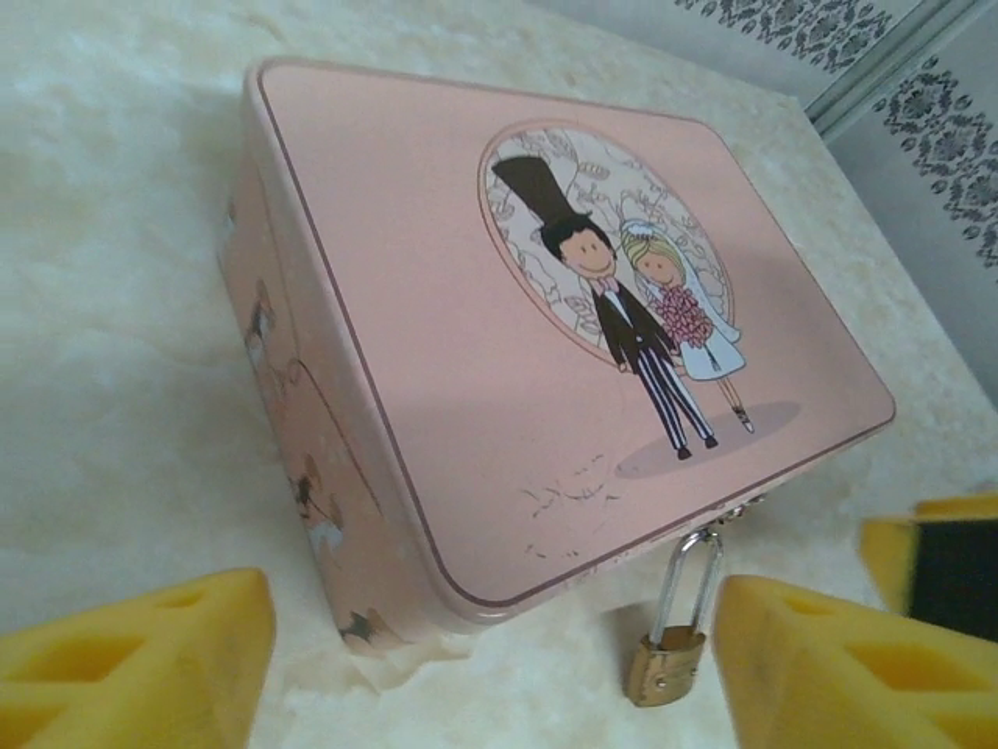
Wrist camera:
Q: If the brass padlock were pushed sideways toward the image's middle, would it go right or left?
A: left
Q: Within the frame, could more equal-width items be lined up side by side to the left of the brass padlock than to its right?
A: yes
